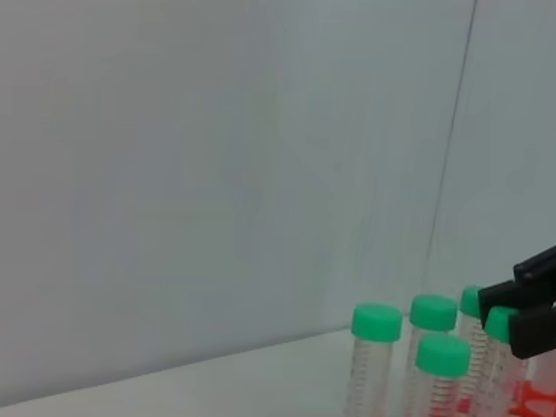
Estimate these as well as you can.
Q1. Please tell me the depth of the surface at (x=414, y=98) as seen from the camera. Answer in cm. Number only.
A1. 66.2

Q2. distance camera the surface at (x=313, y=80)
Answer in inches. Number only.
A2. 23.3

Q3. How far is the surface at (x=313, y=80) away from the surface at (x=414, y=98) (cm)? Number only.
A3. 10.3

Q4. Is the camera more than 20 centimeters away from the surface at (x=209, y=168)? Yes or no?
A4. Yes

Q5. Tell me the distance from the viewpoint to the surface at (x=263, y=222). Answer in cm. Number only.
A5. 60.1

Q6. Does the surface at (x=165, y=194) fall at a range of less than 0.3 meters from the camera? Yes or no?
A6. No

